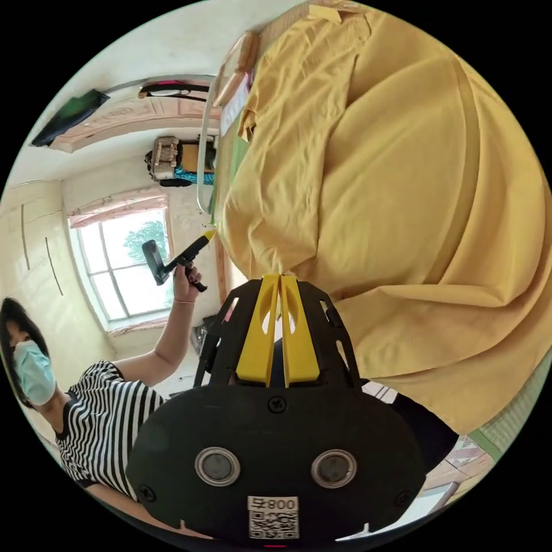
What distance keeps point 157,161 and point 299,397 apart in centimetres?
279.6

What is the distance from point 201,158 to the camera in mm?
751

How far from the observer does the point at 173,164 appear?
1.659 metres

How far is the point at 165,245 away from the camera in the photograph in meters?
3.044

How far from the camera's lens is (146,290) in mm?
3247

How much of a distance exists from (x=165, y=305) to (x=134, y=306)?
2.955ft

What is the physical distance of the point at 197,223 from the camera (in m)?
3.119

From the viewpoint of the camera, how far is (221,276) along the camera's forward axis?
146.20 inches

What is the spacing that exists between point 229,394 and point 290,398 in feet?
0.070

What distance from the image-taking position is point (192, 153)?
1.791 meters

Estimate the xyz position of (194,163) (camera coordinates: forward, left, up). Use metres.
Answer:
(1.892, 1.281, 1.792)

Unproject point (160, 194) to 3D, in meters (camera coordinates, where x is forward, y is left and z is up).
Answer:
(2.341, 2.251, 1.639)

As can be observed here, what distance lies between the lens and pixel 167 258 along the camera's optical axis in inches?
125.77

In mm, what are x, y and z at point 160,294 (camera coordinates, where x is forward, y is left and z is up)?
(3510, 3056, -382)

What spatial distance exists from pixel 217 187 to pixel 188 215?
2.744 meters

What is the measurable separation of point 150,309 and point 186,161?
12.122 feet

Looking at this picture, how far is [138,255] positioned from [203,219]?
1.726 m

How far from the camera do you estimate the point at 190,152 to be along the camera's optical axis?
1.771 metres
